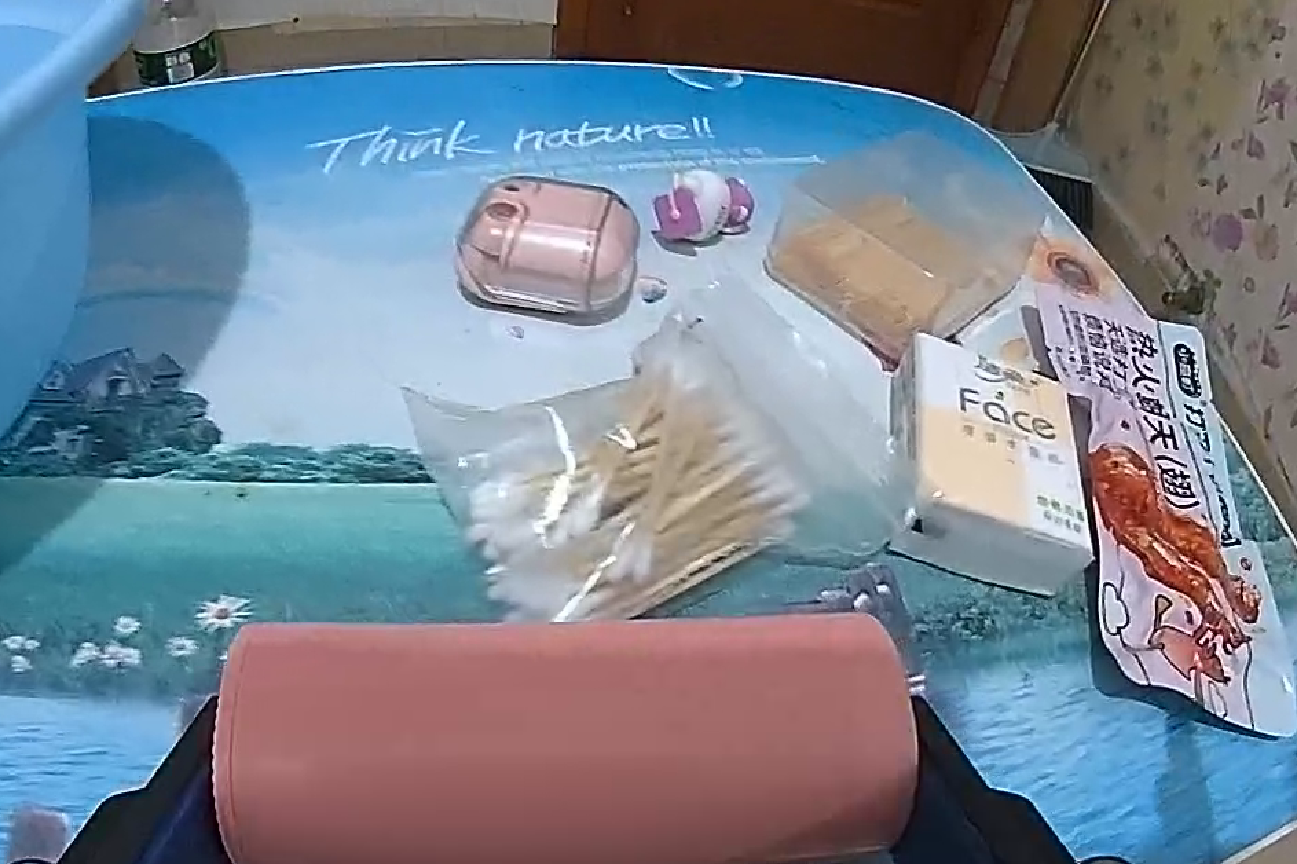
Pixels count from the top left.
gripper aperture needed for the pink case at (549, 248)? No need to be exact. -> approx. 48 millimeters
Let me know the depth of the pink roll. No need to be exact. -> approx. 94 millimeters
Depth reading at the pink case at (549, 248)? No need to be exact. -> approx. 215 millimeters
